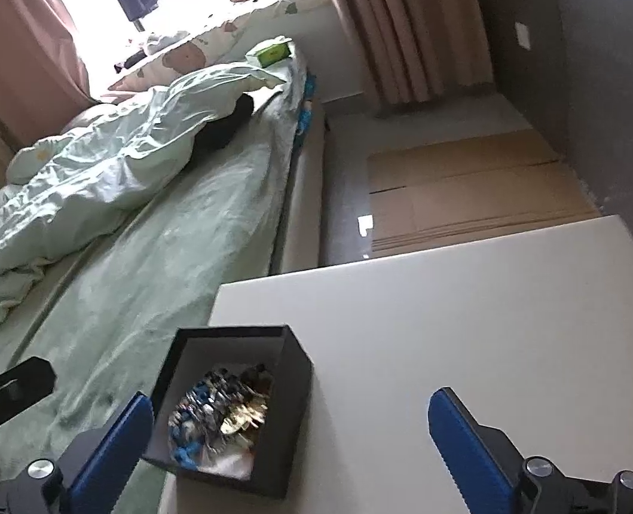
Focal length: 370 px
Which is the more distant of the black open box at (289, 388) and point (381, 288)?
point (381, 288)
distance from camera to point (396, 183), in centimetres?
120.4cm
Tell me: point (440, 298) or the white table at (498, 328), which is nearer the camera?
the white table at (498, 328)
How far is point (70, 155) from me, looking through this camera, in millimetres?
998mm
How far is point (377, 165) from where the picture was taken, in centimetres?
131.5cm
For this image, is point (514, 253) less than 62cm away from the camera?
yes
